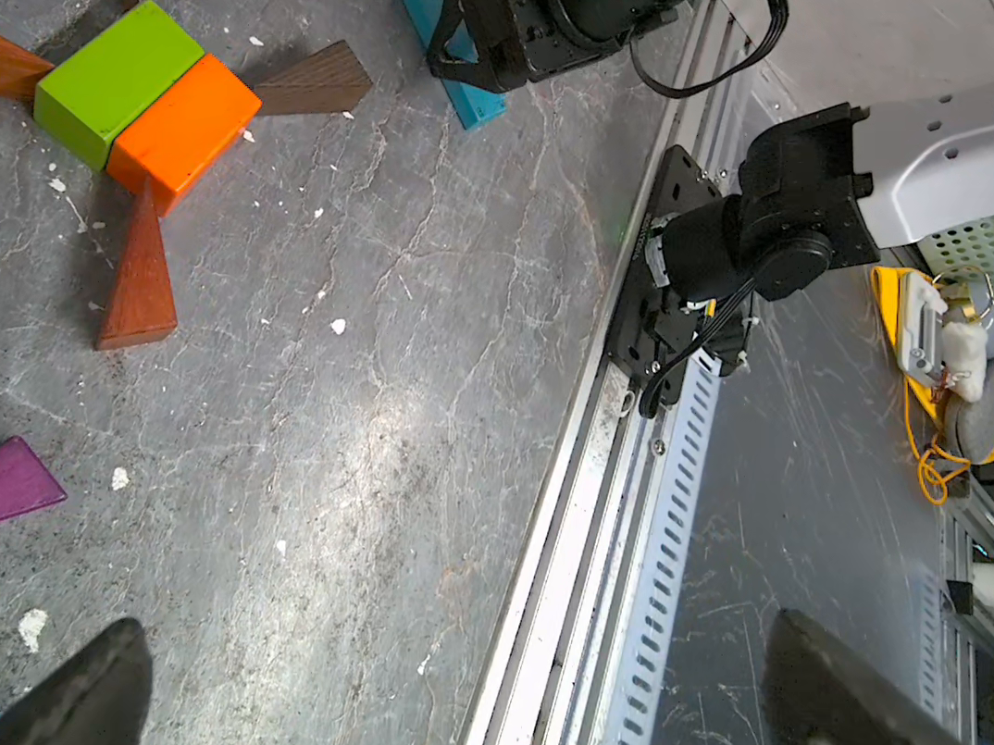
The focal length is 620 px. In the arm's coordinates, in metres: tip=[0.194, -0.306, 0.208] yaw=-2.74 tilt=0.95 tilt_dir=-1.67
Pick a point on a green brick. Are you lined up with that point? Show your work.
Green brick: at (118, 74)
Spot straight below the gripper: (190, 584)
Error right in the picture ≈ -0.057 m
Error up in the picture ≈ 0.178 m
Picture right, in the arm's axes = (cos(yaw), sin(yaw)) = (cos(-2.74), sin(-2.74)) = (-0.920, -0.391)
Picture up, in the arm's axes = (-sin(yaw), cos(yaw)) = (0.391, -0.920)
Move = error right × picture right + error up × picture up = -0.057 × (-0.920, -0.391) + 0.178 × (0.391, -0.920) = (0.122, -0.141) m
New position = tip + move = (0.194, -0.306) + (0.122, -0.141) = (0.316, -0.447) m
Length of the move = √(0.122² + (-0.141)²) = 0.186 m
Lined up (within 0.02 m)? 0.186 ≥ 0.02, so no
